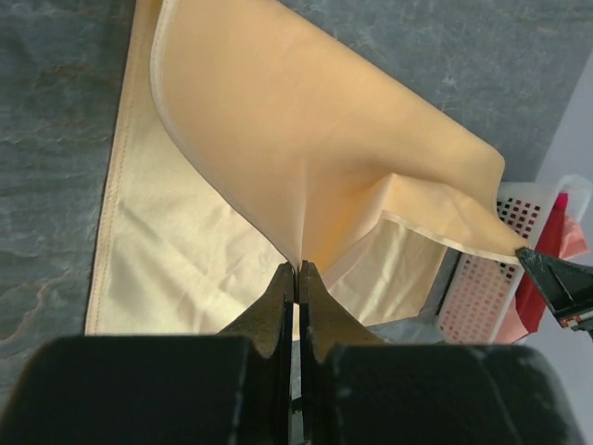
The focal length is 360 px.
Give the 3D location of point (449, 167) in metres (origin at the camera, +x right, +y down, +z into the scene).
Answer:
(0.184, -0.071, 0.450)

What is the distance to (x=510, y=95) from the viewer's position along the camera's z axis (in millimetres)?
523

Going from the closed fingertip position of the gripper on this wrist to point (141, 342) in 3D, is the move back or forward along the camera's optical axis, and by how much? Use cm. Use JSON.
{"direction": "back", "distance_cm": 11.5}

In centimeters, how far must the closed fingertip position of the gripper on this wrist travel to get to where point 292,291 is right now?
3.6

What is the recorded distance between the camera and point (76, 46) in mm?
178

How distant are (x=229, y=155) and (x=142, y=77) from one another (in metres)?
0.070

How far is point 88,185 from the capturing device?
204mm

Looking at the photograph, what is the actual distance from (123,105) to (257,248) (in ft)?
0.492

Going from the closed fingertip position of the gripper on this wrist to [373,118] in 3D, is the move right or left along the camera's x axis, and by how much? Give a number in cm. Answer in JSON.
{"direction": "right", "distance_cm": 6.9}

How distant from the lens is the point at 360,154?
0.338m

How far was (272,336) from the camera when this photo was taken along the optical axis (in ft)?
0.253

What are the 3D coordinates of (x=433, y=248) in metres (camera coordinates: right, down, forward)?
(0.194, 0.036, 0.535)

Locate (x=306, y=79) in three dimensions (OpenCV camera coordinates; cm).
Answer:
(0.3, -10.9, 27.3)

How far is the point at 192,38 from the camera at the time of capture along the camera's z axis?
0.209 m

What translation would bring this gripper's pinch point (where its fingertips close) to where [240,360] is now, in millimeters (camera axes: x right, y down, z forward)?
(-4, -5, -113)

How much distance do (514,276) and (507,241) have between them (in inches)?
4.34

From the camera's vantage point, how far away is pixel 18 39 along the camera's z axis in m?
0.164

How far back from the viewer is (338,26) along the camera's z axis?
0.916 feet

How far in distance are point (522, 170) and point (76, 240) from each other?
0.722 meters

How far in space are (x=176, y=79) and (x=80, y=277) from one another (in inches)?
5.22

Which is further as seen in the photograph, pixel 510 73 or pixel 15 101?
pixel 510 73

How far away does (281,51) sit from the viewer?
0.250 metres

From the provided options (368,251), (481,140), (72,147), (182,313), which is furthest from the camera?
(481,140)

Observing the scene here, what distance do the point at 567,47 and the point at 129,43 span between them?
710 millimetres

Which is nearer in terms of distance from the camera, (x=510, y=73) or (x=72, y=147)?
(x=72, y=147)

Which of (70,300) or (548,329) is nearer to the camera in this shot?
(70,300)

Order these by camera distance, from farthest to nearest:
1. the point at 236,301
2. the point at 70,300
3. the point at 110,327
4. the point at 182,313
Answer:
the point at 236,301 → the point at 182,313 → the point at 110,327 → the point at 70,300
